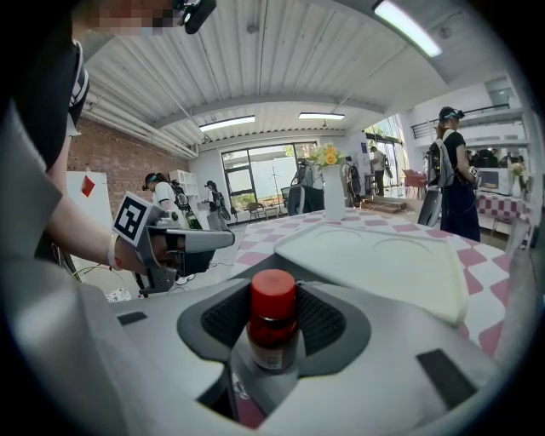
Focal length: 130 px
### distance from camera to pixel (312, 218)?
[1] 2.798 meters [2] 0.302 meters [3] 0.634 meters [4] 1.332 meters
3

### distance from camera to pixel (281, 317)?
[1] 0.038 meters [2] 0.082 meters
2

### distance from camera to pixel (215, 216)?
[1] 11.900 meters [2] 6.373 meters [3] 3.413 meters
3

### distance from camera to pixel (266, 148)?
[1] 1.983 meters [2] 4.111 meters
2

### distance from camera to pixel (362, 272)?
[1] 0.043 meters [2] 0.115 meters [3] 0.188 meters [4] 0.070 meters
2

